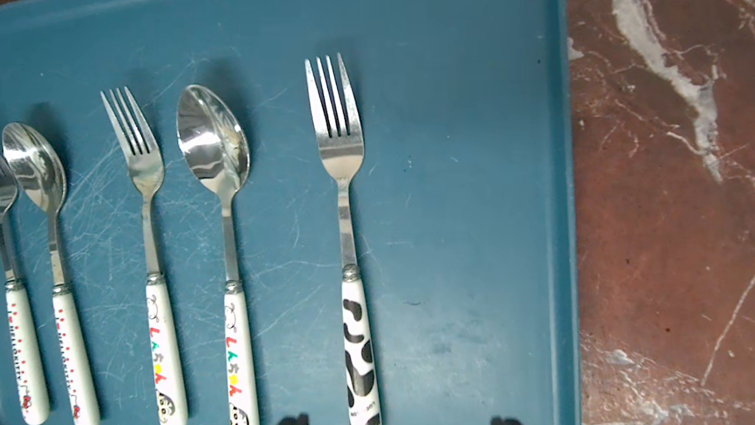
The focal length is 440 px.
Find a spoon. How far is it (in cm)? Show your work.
Pixel: (32, 159)
Opposite edges: (24, 124), (99, 411)
Span in the image = √((99 − 24)² + (411 − 124)²) = 297 px
Actual span ≈ 16.7 cm
Distance = focal length × actual span ÷ span in the image = 440 × 16.7 ÷ 297 = 24.7 cm
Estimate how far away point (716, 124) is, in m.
0.181
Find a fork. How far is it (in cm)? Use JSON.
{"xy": [338, 124], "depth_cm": 21.3}
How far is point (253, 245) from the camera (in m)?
0.233
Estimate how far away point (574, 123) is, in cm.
19.4
